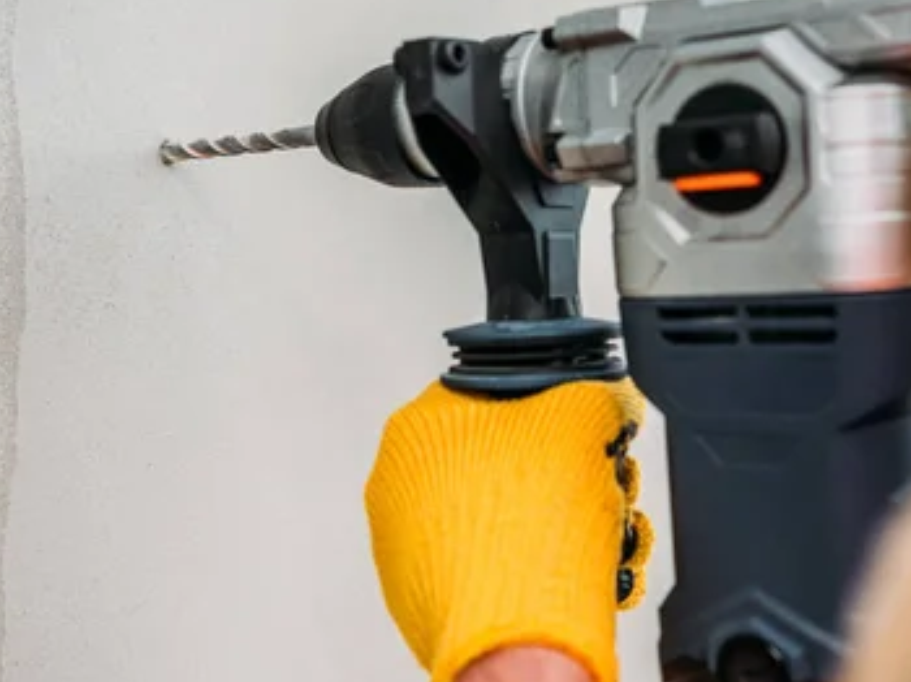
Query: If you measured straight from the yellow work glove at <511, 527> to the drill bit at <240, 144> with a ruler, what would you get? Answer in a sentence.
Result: Measured point to point, the yellow work glove at <511, 527> and the drill bit at <240, 144> are 240 mm apart.
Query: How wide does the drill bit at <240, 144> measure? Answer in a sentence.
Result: The estimated width of the drill bit at <240, 144> is 8 mm.
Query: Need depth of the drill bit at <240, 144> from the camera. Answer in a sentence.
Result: Measured from the camera, the drill bit at <240, 144> is 715 mm away.
